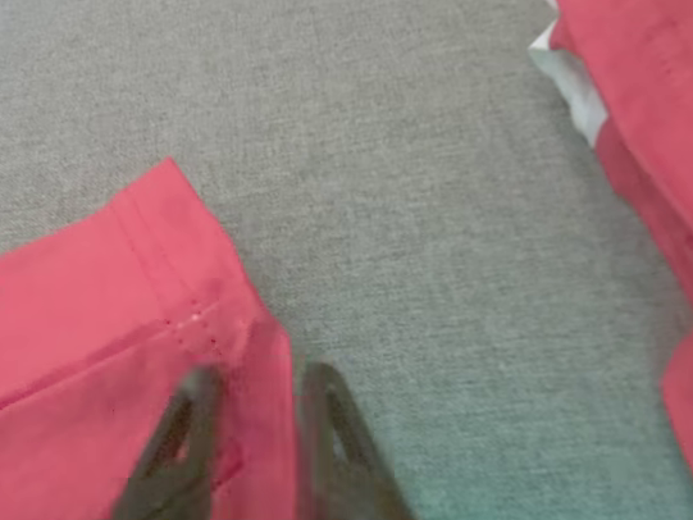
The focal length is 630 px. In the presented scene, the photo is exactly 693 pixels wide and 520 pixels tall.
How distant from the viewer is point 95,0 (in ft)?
0.76

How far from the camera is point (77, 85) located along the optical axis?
0.643 ft

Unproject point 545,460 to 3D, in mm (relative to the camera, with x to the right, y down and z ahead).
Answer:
(37, 38, 120)

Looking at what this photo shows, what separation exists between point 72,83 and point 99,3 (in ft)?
0.16

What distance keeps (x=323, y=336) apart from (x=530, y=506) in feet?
0.17

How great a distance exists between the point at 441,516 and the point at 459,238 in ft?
0.20

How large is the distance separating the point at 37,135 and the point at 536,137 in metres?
0.14

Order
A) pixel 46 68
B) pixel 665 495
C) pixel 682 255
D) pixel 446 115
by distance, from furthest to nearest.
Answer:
pixel 46 68
pixel 446 115
pixel 682 255
pixel 665 495

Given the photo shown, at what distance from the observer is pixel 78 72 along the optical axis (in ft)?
0.66

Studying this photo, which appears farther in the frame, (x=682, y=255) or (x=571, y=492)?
(x=682, y=255)

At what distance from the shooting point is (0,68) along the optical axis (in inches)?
8.23

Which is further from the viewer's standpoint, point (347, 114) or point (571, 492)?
point (347, 114)

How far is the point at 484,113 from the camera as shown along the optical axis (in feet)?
0.56

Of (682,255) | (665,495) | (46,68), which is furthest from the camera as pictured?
(46,68)

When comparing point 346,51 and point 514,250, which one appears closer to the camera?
point 514,250

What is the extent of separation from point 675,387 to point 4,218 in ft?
0.53

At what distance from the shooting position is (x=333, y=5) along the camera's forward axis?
0.676 ft

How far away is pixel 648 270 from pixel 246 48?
0.13 metres

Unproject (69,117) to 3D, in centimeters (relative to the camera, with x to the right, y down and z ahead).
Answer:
(-8.4, -4.4, 18.6)

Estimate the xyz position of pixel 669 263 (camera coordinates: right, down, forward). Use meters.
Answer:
(0.067, 0.001, 0.143)

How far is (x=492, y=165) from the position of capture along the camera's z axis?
0.16 metres

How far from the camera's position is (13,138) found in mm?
183

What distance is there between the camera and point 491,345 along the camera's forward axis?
134 millimetres
